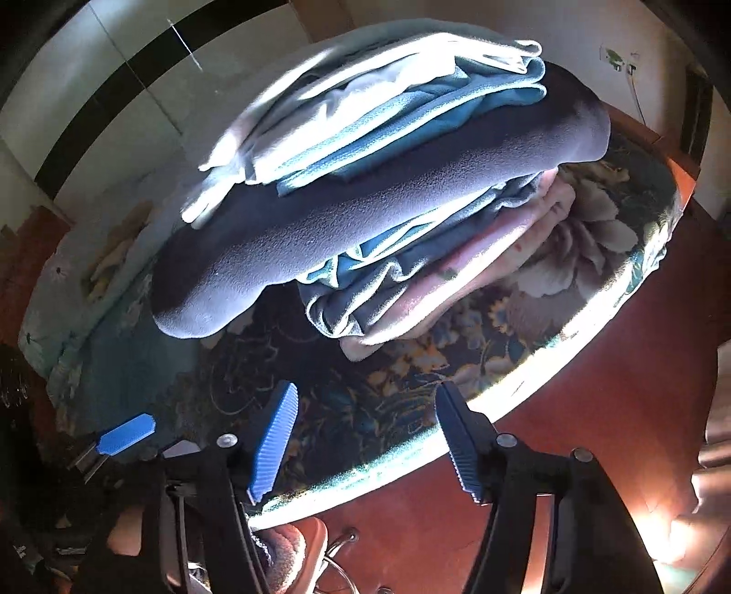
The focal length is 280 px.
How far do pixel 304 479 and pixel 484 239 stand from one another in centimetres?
25.1

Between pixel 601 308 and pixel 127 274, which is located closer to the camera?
pixel 601 308

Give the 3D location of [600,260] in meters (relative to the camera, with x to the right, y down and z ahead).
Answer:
(0.247, -0.053, 0.212)

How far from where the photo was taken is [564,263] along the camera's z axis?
0.225 m

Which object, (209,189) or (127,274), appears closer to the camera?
(209,189)

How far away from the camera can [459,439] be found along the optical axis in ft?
0.271

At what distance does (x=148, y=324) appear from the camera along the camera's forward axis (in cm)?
44.3

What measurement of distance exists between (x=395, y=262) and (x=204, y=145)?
14.7 cm

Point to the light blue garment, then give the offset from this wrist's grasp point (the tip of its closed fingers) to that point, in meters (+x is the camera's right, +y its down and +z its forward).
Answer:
(375, 114), offset (0.005, -0.137, -0.012)

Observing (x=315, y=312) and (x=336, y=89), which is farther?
(x=315, y=312)

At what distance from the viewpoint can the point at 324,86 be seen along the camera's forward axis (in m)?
0.102

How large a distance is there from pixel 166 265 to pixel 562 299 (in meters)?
0.330

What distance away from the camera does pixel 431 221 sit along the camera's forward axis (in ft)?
0.600

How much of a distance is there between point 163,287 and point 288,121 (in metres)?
0.136

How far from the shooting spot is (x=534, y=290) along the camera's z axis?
227mm

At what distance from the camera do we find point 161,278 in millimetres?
161

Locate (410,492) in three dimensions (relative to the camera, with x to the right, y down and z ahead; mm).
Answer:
(110, 424, 551)

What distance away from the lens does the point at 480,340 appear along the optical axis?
0.739 ft
